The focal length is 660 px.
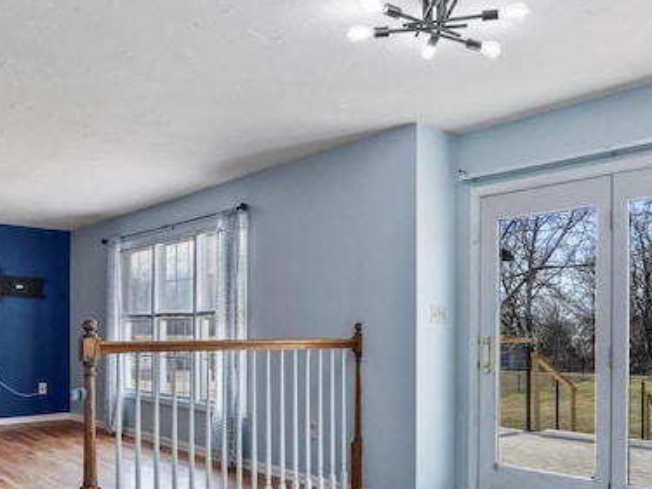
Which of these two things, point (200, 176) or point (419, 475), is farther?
point (200, 176)

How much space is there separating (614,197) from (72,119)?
3242mm

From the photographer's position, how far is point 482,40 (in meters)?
2.97

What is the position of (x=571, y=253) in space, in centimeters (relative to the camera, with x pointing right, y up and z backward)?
(142, -5, -373)

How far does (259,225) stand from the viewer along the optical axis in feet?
18.1

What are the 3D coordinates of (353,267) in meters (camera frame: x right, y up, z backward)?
(0.20, -0.16, -4.53)

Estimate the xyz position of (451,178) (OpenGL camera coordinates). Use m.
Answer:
(0.83, 0.43, -4.34)

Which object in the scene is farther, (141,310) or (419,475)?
(141,310)

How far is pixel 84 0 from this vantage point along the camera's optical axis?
278cm

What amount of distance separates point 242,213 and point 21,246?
4106 mm

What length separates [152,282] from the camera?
7.14 metres

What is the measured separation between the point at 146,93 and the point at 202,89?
317 millimetres

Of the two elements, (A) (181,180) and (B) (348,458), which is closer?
(B) (348,458)

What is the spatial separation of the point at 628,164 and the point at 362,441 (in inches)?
93.8

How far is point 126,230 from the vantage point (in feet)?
25.0

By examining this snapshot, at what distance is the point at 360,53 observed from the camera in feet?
10.4

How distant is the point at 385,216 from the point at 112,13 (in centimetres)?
204

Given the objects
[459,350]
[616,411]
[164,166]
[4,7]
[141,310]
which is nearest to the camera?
[4,7]

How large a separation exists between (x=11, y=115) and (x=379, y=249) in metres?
2.35

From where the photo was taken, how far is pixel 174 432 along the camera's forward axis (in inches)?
138

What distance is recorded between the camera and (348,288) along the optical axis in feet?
15.0

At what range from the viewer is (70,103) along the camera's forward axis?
13.2 ft

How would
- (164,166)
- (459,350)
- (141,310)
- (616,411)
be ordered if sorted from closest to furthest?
(616,411) → (459,350) → (164,166) → (141,310)
